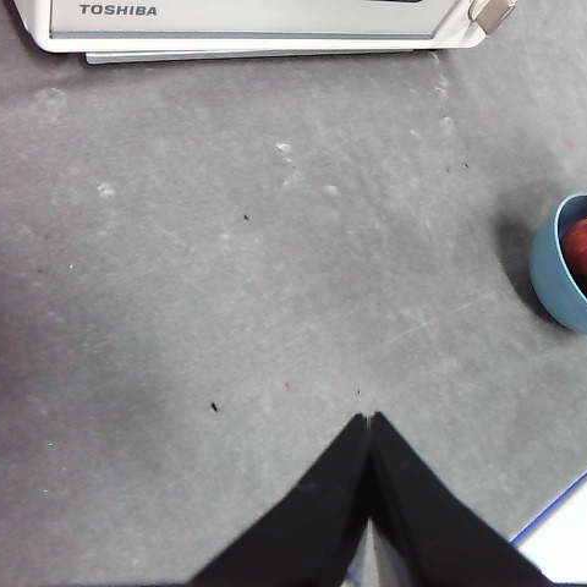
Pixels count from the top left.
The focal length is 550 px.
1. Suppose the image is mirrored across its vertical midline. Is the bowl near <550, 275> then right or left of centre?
left
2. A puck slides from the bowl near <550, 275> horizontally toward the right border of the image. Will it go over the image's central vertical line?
no
